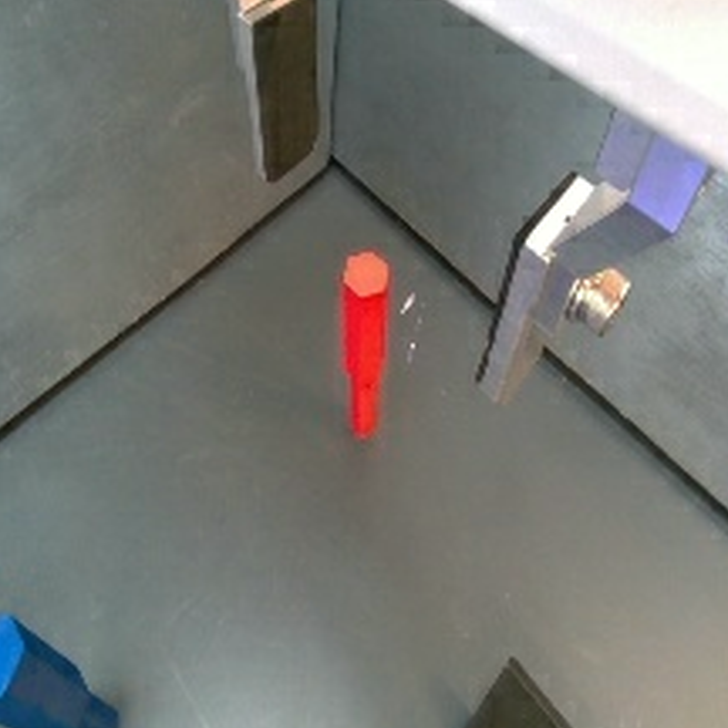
Can you tell me which is farther away, the point at (264, 79) or the slim upright red peg near (365, 338)?
Answer: the slim upright red peg near (365, 338)
Distance between the slim upright red peg near (365, 338) and the point at (52, 530) please
I need it in millimeters.
Answer: 197mm
which one closer to camera, the point at (220, 399) or the point at (247, 679)?
Answer: the point at (247, 679)
Quick one: depth of the point at (689, 261) (millimeters)?
Answer: 305mm
What's the distance to the point at (146, 321) from the camera position (millimeters)?
Answer: 361mm
From the camera's point of view, is the point at (52, 530) more than 700mm away?
Answer: no
